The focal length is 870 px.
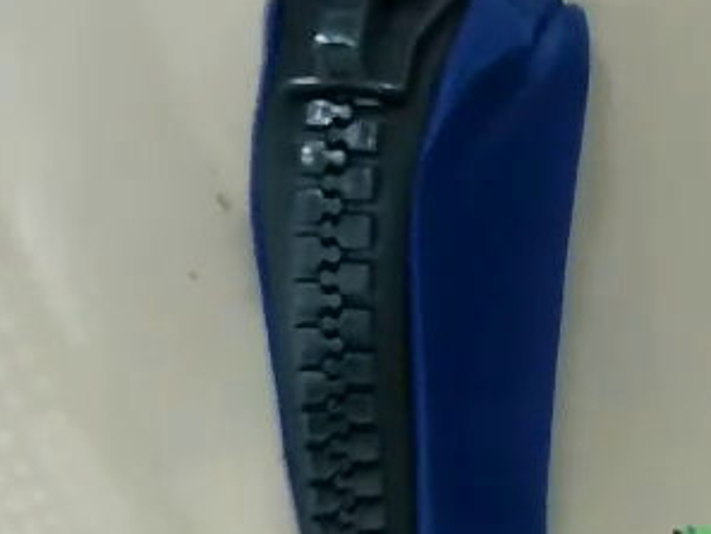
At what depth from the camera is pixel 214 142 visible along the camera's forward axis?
0.738ft

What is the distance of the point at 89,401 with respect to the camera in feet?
0.80

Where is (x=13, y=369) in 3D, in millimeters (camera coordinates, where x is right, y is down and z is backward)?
(-102, 28, -245)

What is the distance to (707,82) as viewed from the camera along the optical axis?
8.35 inches

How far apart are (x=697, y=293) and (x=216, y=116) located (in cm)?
13.8

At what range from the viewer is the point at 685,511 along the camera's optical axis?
0.25m

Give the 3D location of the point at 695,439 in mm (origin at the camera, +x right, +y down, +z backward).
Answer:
(100, 50, -240)

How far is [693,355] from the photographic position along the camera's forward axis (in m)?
0.23

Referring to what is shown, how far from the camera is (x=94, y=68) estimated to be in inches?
8.54

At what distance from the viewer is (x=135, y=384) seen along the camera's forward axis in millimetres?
242

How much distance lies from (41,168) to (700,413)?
197 millimetres

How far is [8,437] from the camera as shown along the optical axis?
0.25 meters

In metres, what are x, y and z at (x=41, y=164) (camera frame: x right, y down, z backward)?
(-0.085, -0.029, -0.225)

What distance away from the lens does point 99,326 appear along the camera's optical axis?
0.24 metres

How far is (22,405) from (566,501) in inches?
6.62
